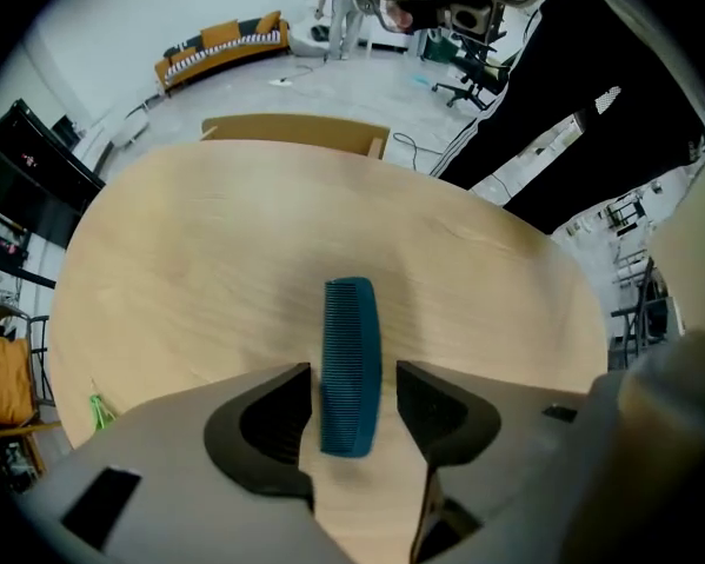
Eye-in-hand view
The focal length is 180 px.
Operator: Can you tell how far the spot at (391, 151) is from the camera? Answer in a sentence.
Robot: Relative to the camera, the spot at (391, 151) sits at a depth of 83.2 centimetres.
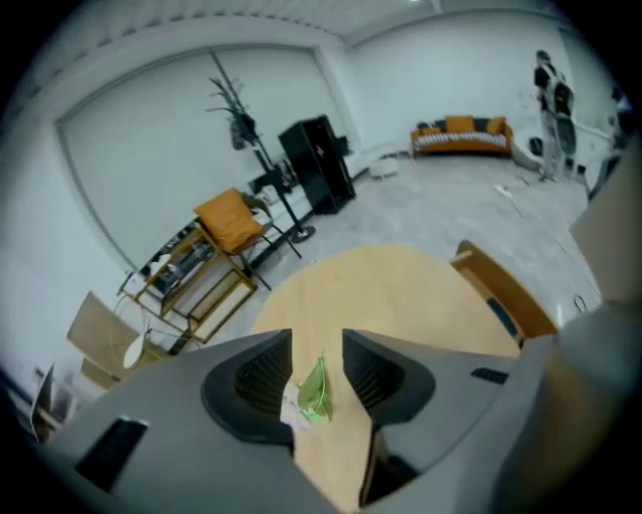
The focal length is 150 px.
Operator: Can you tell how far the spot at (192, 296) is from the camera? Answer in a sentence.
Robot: Relative to the camera, the spot at (192, 296) sits at a depth of 113.9 centimetres.
